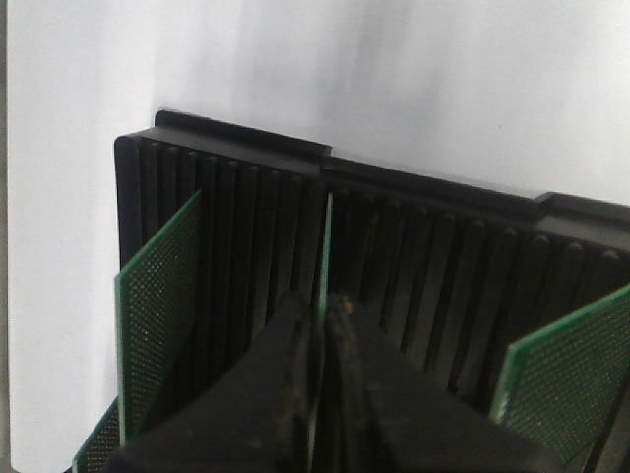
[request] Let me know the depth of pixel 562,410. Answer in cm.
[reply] 11.9 centimetres
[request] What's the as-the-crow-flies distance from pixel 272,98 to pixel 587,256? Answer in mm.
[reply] 138 millimetres
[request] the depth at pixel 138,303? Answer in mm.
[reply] 143 millimetres
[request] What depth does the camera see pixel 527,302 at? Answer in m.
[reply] 0.154 metres
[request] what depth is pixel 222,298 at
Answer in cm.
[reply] 20.5 centimetres
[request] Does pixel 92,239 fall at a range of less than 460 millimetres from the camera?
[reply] yes
